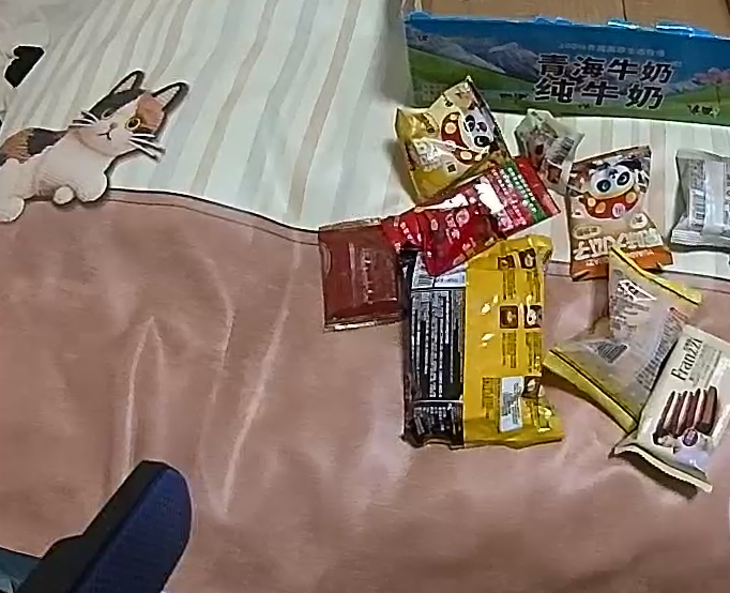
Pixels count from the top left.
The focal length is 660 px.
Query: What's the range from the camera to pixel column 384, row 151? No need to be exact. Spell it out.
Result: fifty-three centimetres
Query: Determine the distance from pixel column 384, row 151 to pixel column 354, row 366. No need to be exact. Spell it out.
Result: eighteen centimetres
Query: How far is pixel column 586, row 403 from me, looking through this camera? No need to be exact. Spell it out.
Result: forty-two centimetres
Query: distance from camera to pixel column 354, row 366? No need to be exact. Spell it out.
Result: forty-six centimetres
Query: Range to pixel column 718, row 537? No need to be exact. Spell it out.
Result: thirty-nine centimetres
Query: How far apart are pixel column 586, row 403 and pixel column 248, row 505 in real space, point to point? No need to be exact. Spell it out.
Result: twenty-four centimetres
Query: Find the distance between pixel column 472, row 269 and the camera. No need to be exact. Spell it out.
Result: forty-six centimetres
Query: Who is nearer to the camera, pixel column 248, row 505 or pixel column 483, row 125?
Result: pixel column 248, row 505
